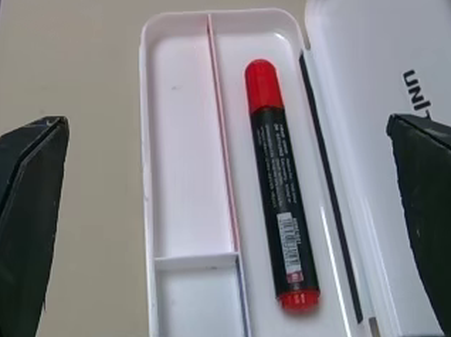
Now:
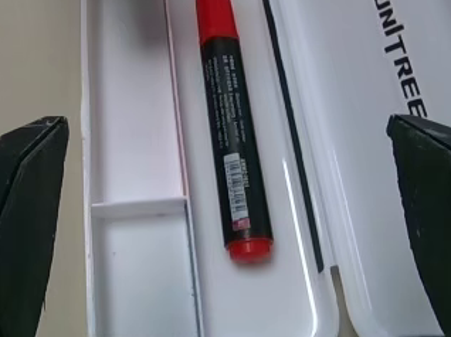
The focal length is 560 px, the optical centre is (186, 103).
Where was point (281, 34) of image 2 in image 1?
[320, 104]
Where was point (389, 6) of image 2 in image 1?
[417, 84]
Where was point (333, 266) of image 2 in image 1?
[372, 318]
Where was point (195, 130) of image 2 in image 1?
[243, 191]
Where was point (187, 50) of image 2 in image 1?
[236, 117]
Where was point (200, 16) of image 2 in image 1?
[249, 87]
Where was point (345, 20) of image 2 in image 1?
[378, 94]
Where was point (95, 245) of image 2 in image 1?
[157, 294]
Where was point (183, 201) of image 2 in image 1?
[234, 256]
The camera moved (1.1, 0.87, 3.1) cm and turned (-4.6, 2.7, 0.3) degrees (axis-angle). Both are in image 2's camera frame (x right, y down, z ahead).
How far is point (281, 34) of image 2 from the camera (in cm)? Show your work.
Same point in image 1: (320, 104)
Lens distortion: small
With the camera's turn undone = (320, 104) rotated by (4.6, -2.7, -0.3) degrees = (293, 59)
Shift in y = 59 - 34 = 25 px
Pixels from centre = 59 - 103 = -44 px
Depth = (focal length * move down - pixels from centre * move ahead) / shift = (560 * 0.87 - (-44) * 3.1) / 25 = (487.2 - (-136.4)) / 25 = 623.6 / 25 = 24.9 cm
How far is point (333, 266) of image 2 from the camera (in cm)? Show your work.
Same point in image 1: (372, 318)
Lens distortion: small
With the camera's turn undone = (372, 318) rotated by (4.6, -2.7, -0.3) degrees = (340, 264)
Shift in x = 340 - 333 = 7 px, too small to triangulate
Depth ~ 20.9 cm
